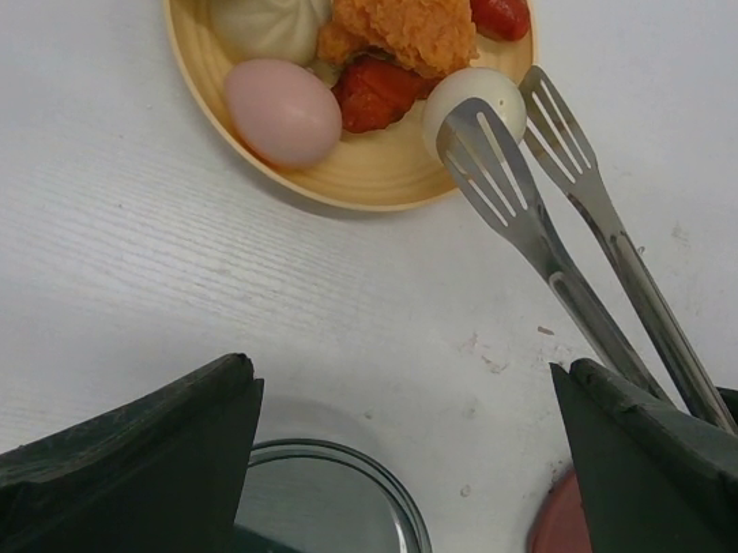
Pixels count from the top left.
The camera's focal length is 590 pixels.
- required jaw opening for the food located at (282,104): 58 mm
- foreground pick, the whitish egg located at (482,83) vs the plate located at (379,177): The whitish egg
